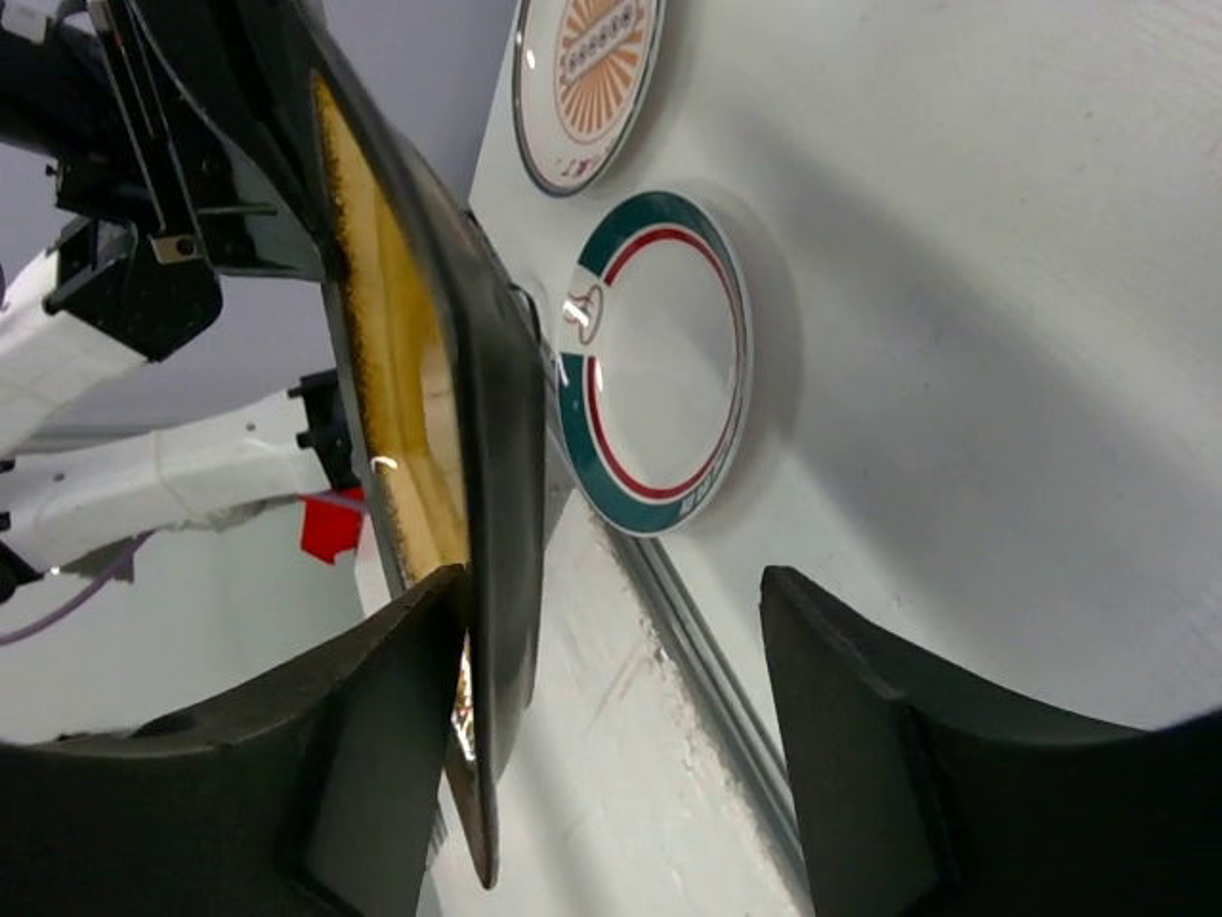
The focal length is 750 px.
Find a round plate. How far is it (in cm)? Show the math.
Location: (655, 319)
Edges: (653, 191), (653, 533)
Size in the image = 533 - 191 = 342 px
Physical size ≈ 19.2 cm
Distance = focal length * physical size / size in the image = 750 * 19.2 / 342 = 42.1 cm
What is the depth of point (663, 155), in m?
0.439
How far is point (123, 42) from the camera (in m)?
0.253
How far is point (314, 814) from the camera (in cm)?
6.9
